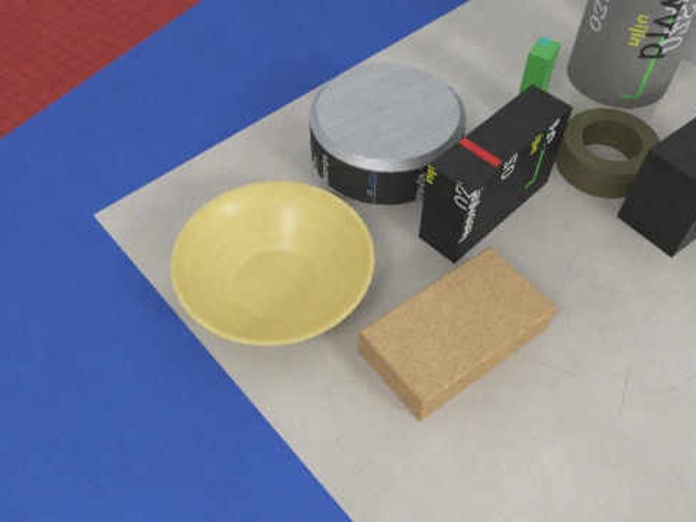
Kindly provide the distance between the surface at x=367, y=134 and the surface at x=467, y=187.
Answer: approximately 7.5 cm
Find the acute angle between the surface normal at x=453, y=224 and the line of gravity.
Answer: approximately 90°
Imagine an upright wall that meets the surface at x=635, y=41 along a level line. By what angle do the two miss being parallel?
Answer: approximately 0°
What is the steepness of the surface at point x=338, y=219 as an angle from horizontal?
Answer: approximately 49°
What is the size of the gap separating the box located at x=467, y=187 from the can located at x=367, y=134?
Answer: approximately 1.2 cm
